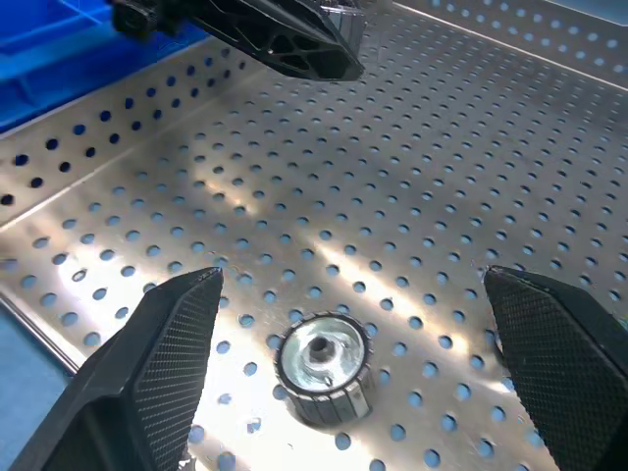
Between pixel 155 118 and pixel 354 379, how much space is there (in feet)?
0.699

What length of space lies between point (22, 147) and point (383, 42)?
31.8 cm

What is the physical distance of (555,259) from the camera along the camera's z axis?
0.232 meters

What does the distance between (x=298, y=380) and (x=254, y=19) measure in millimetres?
143

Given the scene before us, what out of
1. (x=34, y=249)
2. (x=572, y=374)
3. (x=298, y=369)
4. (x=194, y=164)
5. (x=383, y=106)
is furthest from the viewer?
(x=383, y=106)

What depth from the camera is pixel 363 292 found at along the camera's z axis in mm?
204

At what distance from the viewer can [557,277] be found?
0.225m

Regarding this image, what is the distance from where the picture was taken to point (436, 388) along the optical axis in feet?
0.581

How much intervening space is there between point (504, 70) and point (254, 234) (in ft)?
0.988

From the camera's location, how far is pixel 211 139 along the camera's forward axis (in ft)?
0.872

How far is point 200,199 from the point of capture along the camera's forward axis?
9.23 inches

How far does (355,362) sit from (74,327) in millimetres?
133

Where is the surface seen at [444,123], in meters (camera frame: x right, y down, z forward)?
(0.107, -0.089, 0.305)

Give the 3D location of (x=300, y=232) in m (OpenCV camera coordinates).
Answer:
(-0.004, -0.002, 0.225)

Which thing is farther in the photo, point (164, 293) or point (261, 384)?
point (261, 384)

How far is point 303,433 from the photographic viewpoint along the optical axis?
0.529ft

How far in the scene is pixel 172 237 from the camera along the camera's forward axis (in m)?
0.217

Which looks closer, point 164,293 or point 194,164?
point 164,293

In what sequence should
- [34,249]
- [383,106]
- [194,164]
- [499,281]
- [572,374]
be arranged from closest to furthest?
[572,374] < [499,281] < [34,249] < [194,164] < [383,106]

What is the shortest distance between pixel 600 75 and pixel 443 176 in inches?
8.66

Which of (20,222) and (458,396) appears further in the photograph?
(20,222)

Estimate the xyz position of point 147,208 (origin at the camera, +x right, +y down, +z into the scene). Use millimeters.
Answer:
(-95, -16, 228)

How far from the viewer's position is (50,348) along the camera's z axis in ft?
0.565
